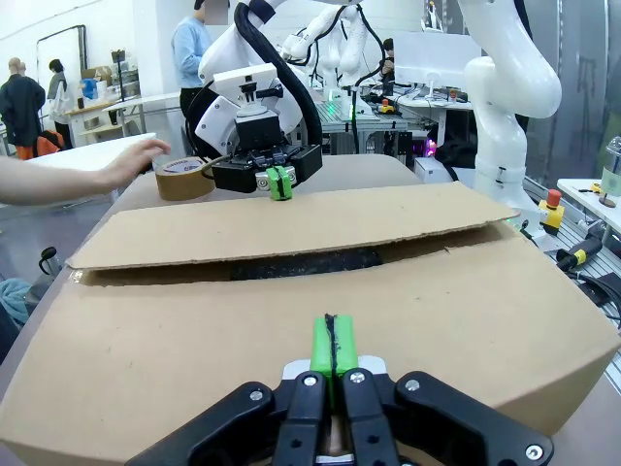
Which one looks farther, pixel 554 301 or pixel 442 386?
pixel 554 301

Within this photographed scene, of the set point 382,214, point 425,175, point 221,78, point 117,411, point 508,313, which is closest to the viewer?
point 117,411

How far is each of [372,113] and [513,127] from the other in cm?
166.6

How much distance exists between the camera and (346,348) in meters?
0.12

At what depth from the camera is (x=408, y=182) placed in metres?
0.64

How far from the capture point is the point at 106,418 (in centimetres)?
11.7

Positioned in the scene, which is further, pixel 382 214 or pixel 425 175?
pixel 425 175

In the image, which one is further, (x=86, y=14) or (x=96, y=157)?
(x=86, y=14)

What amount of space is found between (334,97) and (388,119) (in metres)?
0.72

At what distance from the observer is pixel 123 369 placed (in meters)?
0.14

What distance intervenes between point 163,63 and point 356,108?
2.41 metres

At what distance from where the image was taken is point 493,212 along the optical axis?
0.26 meters

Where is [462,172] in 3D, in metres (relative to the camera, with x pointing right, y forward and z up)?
(0.923, 1.951, 0.392)

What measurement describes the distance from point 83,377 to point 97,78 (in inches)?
215.03

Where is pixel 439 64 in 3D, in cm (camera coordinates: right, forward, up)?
(82.3, 193.0, 109.3)

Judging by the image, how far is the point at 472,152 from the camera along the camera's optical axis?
81.61 inches

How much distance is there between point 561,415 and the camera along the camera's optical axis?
0.533ft

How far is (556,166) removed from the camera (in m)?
2.82

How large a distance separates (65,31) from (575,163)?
6.72 meters

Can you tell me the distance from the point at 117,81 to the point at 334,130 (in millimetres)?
3576

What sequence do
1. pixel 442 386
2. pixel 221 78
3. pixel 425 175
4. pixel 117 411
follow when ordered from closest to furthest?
pixel 442 386 < pixel 117 411 < pixel 221 78 < pixel 425 175

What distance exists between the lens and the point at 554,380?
13.0 centimetres

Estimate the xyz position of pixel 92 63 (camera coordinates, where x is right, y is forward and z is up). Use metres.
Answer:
(-3.253, 4.110, 2.617)
